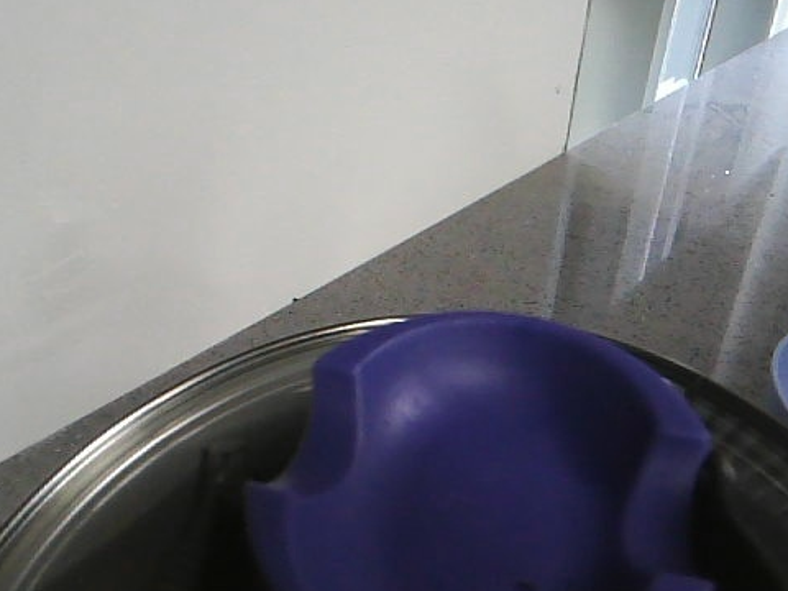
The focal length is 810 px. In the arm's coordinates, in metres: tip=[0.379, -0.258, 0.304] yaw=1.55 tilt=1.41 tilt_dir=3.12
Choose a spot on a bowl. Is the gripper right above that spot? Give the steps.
Bowl: pixel (471, 531)
Spot straight below the gripper: (461, 507)
Offset right in the image ~ 0.000 m
Offset up in the image ~ -0.014 m
Image right, in the arm's axes = (cos(yaw), sin(yaw)) = (cos(1.55), sin(1.55)) = (0.021, 1.000)
Image up, in the arm's axes = (-sin(yaw), cos(yaw)) = (-1.000, 0.021)
Move = offset right * image right + offset up * image up = 0.000 * (0.021, 1.000) + (-0.014) * (-1.000, 0.021) = (0.014, 0.000) m
New position = tip + move = (0.379, -0.258) + (0.014, 0.000) = (0.393, -0.258) m
Length of the move = sqrt(0.014**2 + 0.000**2) = 0.014 m
Lined up (within 0.02 m)? 0.014 < 0.02, so yes
